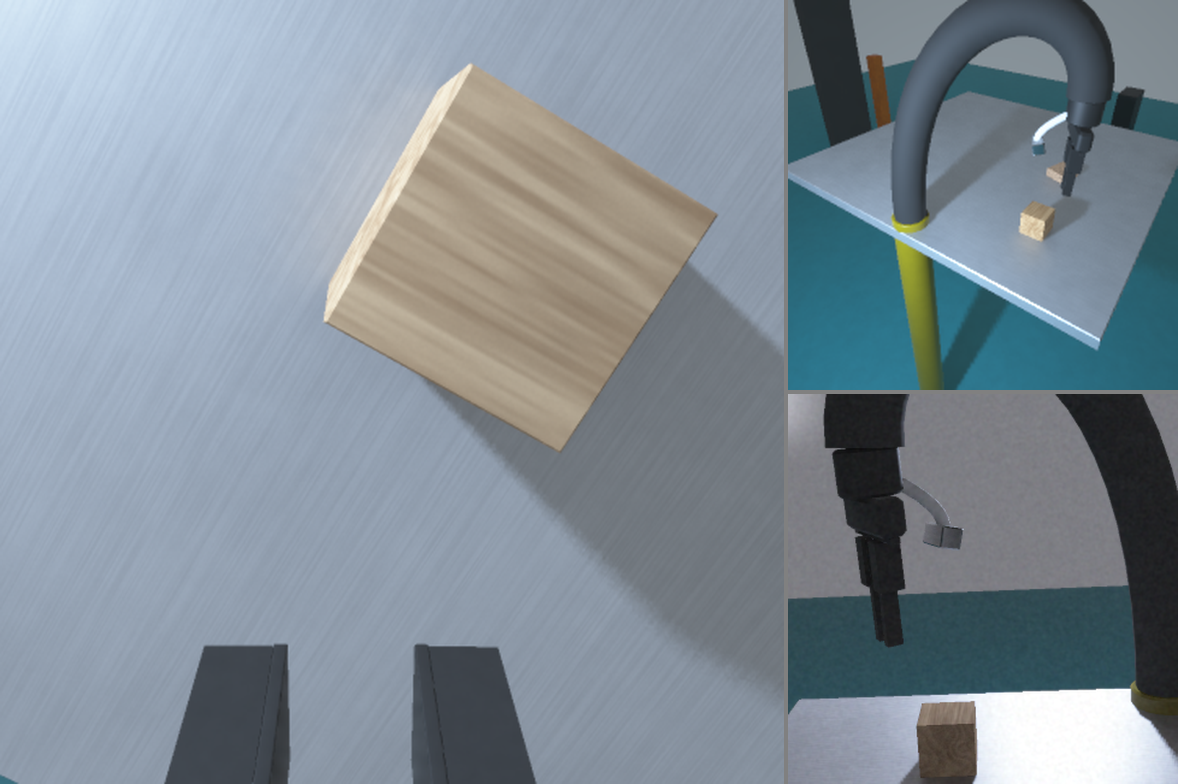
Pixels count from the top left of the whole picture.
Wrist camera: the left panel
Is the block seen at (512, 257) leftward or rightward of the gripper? Right.
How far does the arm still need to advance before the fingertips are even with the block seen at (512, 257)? ~8.0 centimetres.
